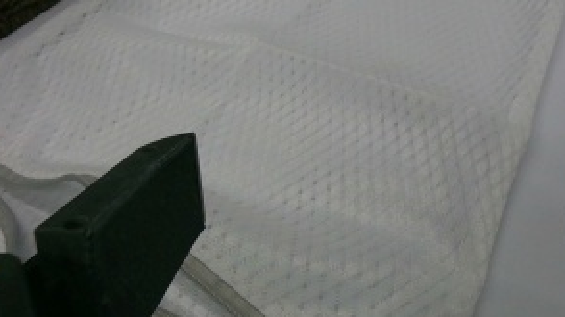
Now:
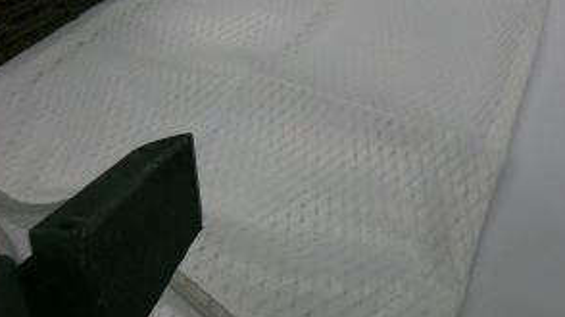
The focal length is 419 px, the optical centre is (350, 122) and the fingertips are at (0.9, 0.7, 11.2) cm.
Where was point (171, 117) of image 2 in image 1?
[178, 91]
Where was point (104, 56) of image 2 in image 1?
[108, 28]
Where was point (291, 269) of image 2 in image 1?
[302, 249]
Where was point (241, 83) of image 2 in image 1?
[249, 55]
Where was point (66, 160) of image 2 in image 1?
[70, 135]
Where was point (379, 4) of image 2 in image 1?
out of view
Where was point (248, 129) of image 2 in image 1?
[258, 103]
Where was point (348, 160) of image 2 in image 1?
[362, 136]
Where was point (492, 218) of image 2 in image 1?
[515, 197]
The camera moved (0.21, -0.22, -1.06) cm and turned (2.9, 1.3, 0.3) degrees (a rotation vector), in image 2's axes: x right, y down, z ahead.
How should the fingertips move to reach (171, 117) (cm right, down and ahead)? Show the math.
Match in image 1: (178, 91)
Lens distortion: small
With the camera's turn undone = (178, 91) rotated by (-2.9, -1.3, -0.3) degrees = (167, 113)
Shift in x = 167 - 171 = -4 px, too small to triangulate
Estimated depth ≈ 22.9 cm
Right of the camera = (x - centre x) × depth / focal length = (171 - 350) × 22.9 / 419 = -9.8 cm
Down from the camera = (y - centre y) × depth / focal length = (117 - 122) × 22.9 / 419 = -0.3 cm
Offset = (right, down, depth) - fingertips = (-9.8, -0.3, 22.9) - (0.9, 0.7, 11.2) = (-10.7, -1.0, 11.7) cm
Between the fingers? no
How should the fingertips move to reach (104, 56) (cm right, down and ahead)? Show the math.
Match in image 1: (108, 28)
Lens distortion: small
With the camera's turn undone = (108, 28) rotated by (-2.9, -1.3, -0.3) degrees = (97, 50)
Shift in x = 97 - 104 = -7 px, too small to triangulate
Estimated depth ≈ 26.7 cm
Right of the camera = (x - centre x) × depth / focal length = (104 - 350) × 26.7 / 419 = -15.7 cm
Down from the camera = (y - centre y) × depth / focal length = (56 - 122) × 26.7 / 419 = -4.2 cm
Offset = (right, down, depth) - fingertips = (-15.7, -4.2, 26.7) - (0.9, 0.7, 11.2) = (-16.6, -4.9, 15.5) cm
Between the fingers? no
